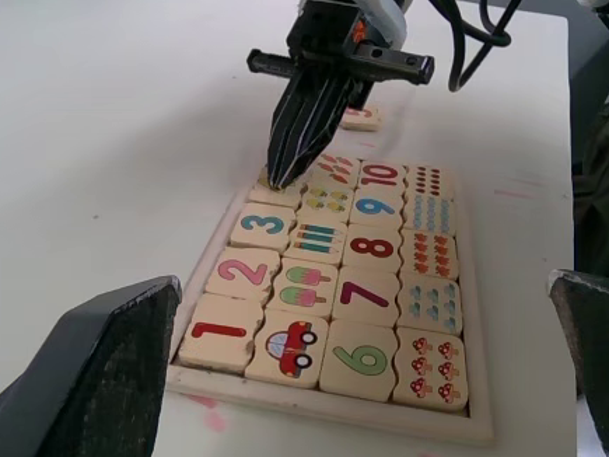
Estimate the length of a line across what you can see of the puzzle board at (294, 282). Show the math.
Actual size ≈ 12.9 cm
Endpoints: (196, 268), (477, 308)
Size in pixels = √((477 - 196)² + (308 - 268)²) = 284 px
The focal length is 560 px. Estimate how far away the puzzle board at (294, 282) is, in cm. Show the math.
Distance = focal length · actual size / size in pixels = 560 · 12.9 / 284 = 25.4 cm
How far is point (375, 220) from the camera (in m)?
0.295
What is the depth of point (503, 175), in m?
0.357
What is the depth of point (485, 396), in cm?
21.1
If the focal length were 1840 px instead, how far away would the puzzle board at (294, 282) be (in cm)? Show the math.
Distance = focal length · actual size / size in pixels = 1840 · 12.9 / 284 = 83.6 cm
